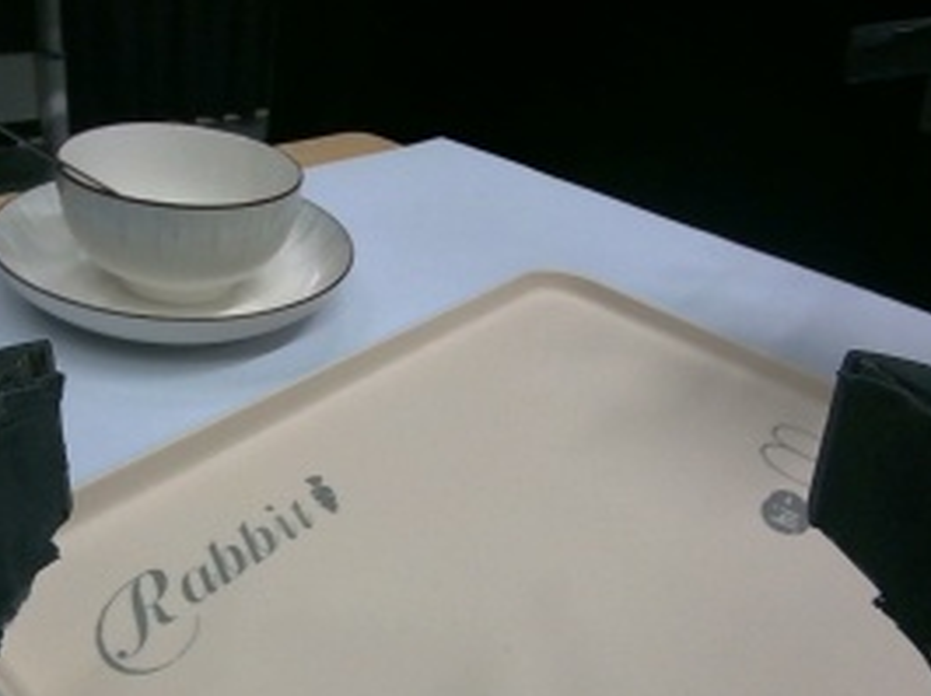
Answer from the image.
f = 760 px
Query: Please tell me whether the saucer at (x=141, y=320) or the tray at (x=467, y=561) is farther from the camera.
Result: the saucer
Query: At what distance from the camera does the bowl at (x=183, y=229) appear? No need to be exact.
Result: 32 cm
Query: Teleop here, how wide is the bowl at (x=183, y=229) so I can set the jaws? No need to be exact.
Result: 10 cm
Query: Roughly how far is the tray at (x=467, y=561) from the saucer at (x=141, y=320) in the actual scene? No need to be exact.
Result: 16 cm
